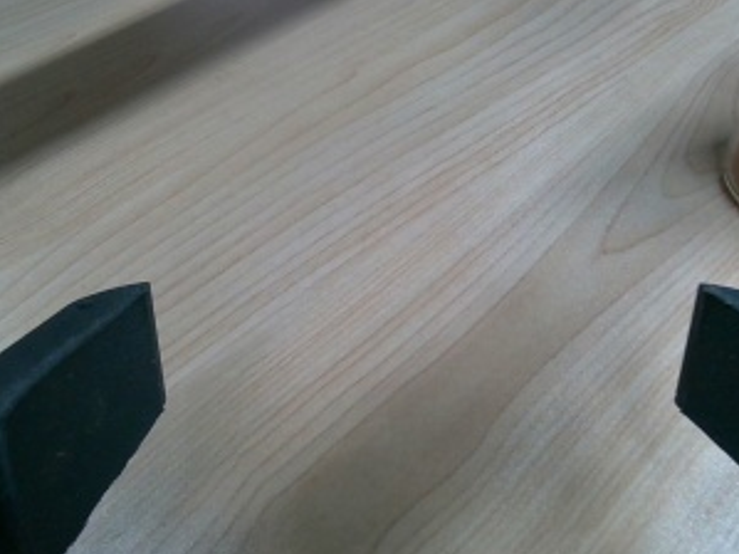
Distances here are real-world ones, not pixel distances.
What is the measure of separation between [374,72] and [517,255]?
0.144 m

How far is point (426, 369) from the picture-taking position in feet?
0.540

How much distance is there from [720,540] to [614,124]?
0.173m

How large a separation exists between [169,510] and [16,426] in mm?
96

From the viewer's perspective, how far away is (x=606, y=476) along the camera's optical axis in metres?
0.141

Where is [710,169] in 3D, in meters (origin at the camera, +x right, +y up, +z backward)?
(0.137, 0.043, -0.216)

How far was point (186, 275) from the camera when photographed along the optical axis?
19.7cm

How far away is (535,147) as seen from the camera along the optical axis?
23.2 centimetres

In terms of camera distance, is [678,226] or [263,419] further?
[678,226]

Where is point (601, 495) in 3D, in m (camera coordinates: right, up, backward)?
(0.059, -0.056, -0.137)

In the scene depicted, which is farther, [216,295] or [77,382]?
[216,295]

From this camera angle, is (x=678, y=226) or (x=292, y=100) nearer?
(x=678, y=226)

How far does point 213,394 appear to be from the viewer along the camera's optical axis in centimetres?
16.4

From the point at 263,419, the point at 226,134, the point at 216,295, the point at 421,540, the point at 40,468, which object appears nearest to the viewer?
the point at 40,468

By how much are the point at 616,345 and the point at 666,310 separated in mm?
23

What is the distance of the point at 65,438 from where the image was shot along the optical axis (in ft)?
0.217

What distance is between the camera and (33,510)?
6.0 cm

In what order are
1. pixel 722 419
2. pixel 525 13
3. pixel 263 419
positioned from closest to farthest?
pixel 722 419, pixel 263 419, pixel 525 13

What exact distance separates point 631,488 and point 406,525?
0.059m

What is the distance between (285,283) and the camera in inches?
7.53

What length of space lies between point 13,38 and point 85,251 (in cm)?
23.8

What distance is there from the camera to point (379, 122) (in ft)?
0.827

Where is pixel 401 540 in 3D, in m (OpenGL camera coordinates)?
(0.008, -0.065, -0.134)
